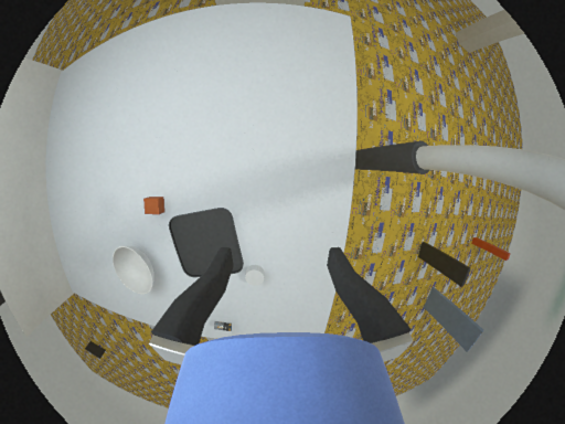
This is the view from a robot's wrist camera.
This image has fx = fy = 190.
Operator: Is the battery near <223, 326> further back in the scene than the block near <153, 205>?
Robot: Yes
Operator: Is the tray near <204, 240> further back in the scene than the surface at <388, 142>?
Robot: No
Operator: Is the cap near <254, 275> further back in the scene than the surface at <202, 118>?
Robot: Yes
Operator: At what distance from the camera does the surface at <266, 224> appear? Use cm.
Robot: About 40.9 cm
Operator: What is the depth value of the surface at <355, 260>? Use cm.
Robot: About 114.8 cm
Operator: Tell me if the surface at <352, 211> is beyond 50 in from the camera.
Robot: No
